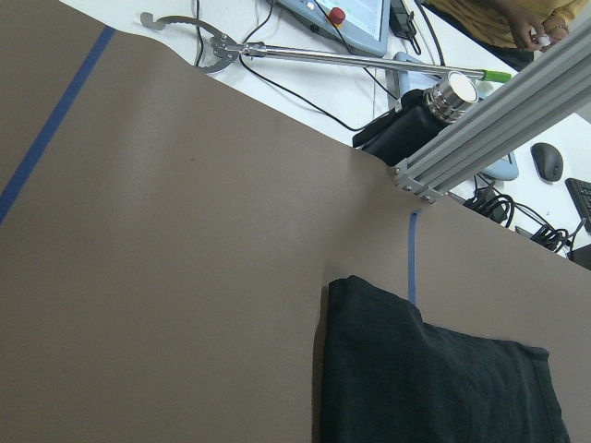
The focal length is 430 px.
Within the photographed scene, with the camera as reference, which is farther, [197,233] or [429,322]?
[429,322]

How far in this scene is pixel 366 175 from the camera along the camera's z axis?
1.759 ft

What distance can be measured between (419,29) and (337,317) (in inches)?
32.55

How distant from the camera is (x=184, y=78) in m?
0.459

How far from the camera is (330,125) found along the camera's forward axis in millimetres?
709

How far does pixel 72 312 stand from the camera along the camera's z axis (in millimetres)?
315

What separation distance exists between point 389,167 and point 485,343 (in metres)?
0.244

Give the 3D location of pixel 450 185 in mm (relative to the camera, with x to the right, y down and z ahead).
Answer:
(193, -49, 538)

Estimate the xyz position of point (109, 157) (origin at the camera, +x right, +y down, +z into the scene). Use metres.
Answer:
(-0.165, -0.059, 0.380)

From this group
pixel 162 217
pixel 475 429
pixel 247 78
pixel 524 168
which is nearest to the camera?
pixel 162 217

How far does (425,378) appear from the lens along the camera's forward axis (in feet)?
1.439

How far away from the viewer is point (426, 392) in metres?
0.432

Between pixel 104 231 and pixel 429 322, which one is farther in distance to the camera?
pixel 429 322

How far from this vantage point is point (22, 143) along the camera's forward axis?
34.8 cm

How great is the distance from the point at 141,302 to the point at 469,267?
413mm

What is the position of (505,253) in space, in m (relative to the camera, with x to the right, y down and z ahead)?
(0.300, 0.042, 0.614)

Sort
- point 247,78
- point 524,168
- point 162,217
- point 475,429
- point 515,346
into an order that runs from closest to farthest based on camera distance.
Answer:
point 162,217, point 475,429, point 515,346, point 247,78, point 524,168

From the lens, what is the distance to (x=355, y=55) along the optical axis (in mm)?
757

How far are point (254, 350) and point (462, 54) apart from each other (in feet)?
3.149

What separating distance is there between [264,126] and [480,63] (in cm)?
82.8

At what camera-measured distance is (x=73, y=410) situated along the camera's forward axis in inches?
11.46

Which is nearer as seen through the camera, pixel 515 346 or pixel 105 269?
pixel 105 269

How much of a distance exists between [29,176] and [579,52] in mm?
469
